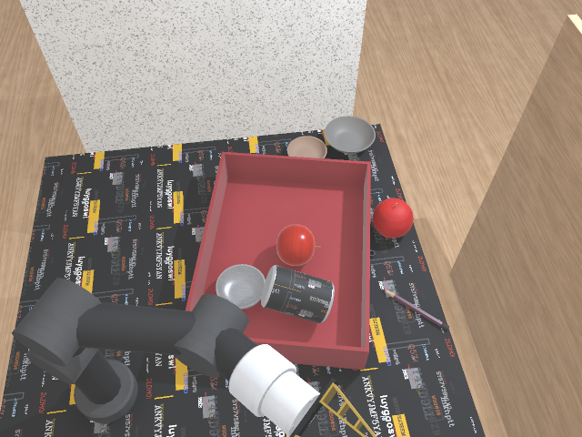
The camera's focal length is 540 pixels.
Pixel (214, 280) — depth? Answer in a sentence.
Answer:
The z-distance from the camera to pixel (214, 280) is 100.3 centimeters.
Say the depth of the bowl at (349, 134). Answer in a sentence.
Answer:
Relative to the camera, the bowl at (349, 134) sits at a depth of 122.7 centimeters.
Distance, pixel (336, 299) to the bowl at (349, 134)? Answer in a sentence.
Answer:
Going straight from pixel (336, 299) to the bowl at (349, 134) covers 42.1 centimeters.
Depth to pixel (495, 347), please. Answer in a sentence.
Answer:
Pixel (495, 347) appears at a camera distance of 160.8 centimeters.
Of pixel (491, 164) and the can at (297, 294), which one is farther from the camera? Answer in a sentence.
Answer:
Of the can at (297, 294) and pixel (491, 164), the one with the larger depth is pixel (491, 164).
